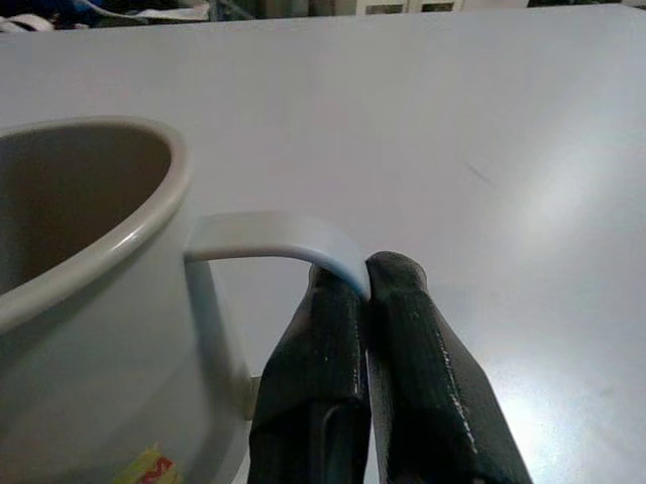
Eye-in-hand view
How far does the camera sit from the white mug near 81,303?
The camera is separated from the white mug near 81,303 by 2.5 inches.

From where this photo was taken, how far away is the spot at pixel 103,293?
The z-distance from the camera to the spot at pixel 103,293 is 2.6 inches.

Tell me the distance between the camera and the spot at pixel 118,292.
From the viewpoint of this photo, the spot at pixel 118,292 is 2.7 inches away.

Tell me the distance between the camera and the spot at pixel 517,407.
From the lens, the spot at pixel 517,407 is about 6.3 inches away.

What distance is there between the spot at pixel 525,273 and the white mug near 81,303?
The spot at pixel 525,273 and the white mug near 81,303 are 8.2 inches apart.

